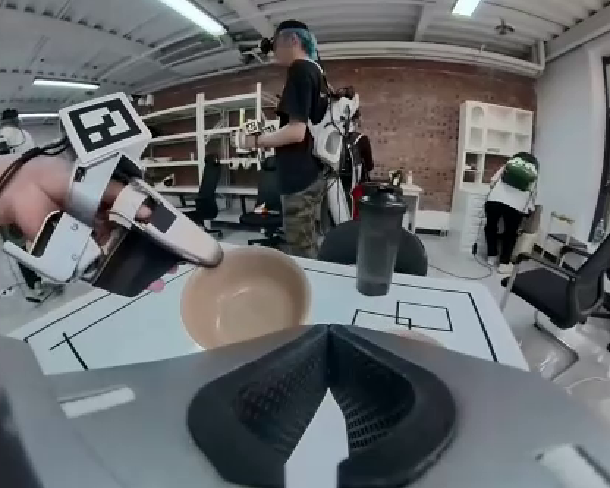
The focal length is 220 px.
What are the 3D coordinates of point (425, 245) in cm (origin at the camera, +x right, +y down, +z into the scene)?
(157.7, 4.9, 266.4)

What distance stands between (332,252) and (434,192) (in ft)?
8.69

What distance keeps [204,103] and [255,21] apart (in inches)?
51.25

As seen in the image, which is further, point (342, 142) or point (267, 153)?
point (267, 153)

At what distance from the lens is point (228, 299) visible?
227 mm

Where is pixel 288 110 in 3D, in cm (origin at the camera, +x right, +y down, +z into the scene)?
(-8.1, -55.0, 82.4)

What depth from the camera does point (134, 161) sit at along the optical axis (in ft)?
0.51

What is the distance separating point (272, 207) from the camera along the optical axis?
2535mm

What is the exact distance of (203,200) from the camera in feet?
8.53

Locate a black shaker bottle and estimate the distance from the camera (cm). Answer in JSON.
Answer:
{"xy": [377, 241], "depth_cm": 37.6}

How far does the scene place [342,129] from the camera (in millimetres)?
947

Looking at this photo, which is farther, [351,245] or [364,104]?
[364,104]

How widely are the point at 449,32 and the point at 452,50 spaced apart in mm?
456

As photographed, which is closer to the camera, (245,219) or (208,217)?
(245,219)

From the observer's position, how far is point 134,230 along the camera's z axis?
181mm

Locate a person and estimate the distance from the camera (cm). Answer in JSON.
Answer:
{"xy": [296, 132], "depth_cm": 84.8}

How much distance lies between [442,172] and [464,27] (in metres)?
2.02

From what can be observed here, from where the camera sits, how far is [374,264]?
1.301 ft

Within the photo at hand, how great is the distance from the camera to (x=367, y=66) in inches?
96.24
